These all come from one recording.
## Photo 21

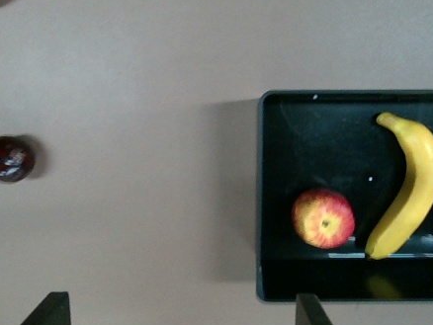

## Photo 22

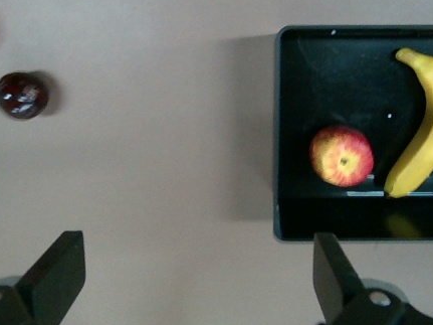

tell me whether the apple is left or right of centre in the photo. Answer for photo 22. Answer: right
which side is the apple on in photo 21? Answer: right
